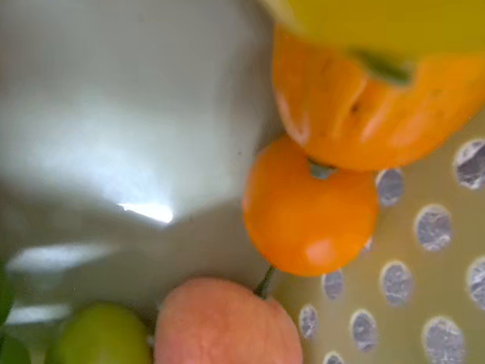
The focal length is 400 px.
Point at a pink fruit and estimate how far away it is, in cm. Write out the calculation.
Pixel: (227, 342)
Opposite edges: (154, 352), (301, 352)
Size in the image = 301 - 154 = 147 px
Physical size ≈ 3.7 cm
Distance from the camera = focal length * physical size / size in the image = 400 * 3.7 / 147 = 10.1 cm
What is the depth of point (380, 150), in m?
0.065
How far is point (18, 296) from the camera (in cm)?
11.2
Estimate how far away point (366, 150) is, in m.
0.065
